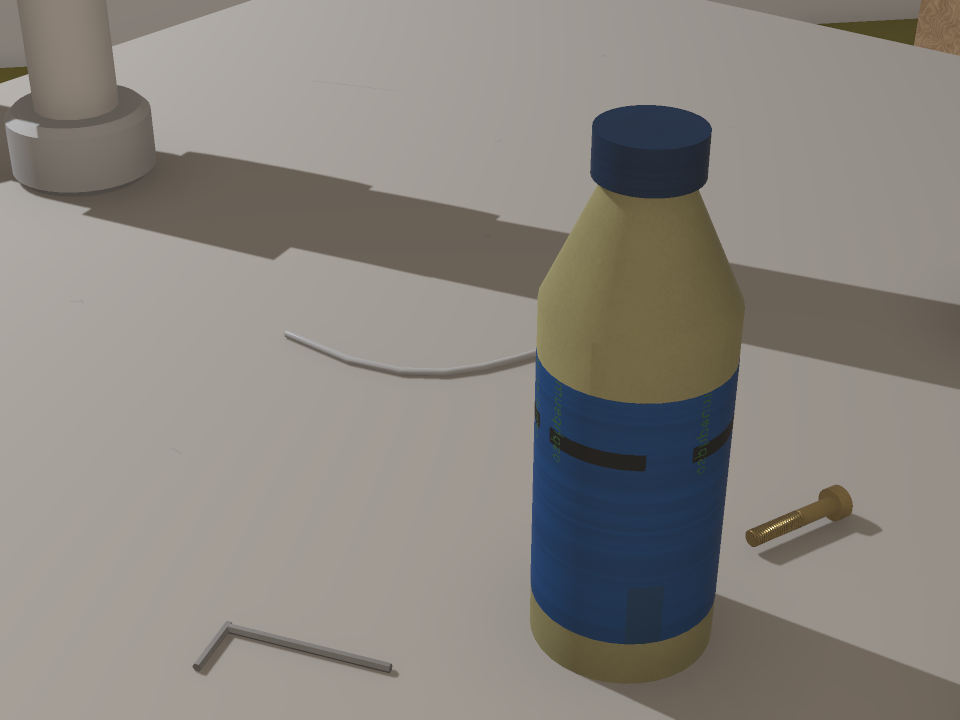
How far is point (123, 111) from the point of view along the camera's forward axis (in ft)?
2.399

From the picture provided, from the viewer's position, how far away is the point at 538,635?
1.483ft

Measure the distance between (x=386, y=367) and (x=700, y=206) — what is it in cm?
22.6

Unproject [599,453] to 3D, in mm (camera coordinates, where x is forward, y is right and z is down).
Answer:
(401, 32, 25)

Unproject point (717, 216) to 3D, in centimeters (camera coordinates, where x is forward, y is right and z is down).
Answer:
(71.3, 11.2, -6.8)

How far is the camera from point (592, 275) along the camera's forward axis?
0.385m

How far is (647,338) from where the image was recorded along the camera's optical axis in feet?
1.253

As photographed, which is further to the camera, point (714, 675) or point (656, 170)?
point (714, 675)

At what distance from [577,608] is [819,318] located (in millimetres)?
244

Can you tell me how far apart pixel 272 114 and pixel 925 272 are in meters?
0.360

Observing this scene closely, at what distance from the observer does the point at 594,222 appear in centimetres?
38.6

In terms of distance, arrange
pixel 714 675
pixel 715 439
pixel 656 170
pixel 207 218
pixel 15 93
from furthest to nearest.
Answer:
1. pixel 15 93
2. pixel 207 218
3. pixel 714 675
4. pixel 715 439
5. pixel 656 170

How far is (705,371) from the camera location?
0.391 metres

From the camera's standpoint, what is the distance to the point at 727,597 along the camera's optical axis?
47.3 cm

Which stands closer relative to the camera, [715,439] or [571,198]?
[715,439]

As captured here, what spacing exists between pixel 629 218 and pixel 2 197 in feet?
1.450

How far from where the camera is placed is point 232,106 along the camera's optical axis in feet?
2.733
